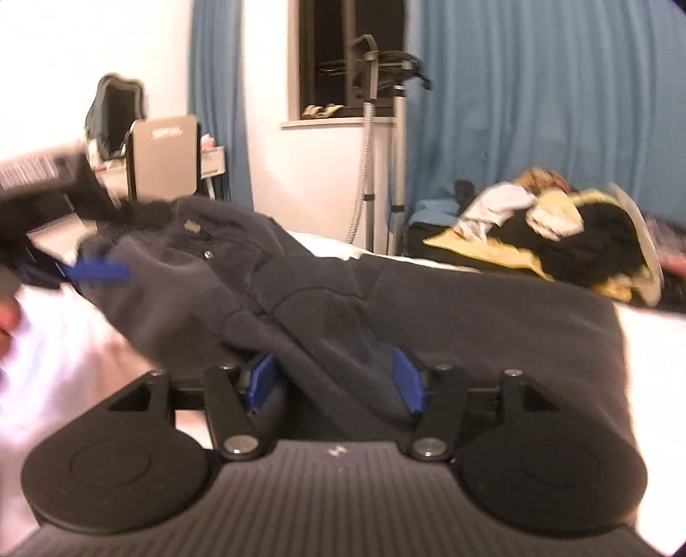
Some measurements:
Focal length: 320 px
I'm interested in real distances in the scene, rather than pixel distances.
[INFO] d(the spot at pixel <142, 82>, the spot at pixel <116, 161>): 53 cm.
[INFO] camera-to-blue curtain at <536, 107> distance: 97 cm.
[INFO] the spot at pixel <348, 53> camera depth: 136 cm.
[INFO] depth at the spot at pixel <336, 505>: 4 cm.
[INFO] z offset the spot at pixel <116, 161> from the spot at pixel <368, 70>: 35 cm.
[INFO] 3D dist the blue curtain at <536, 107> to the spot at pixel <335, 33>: 109 cm.
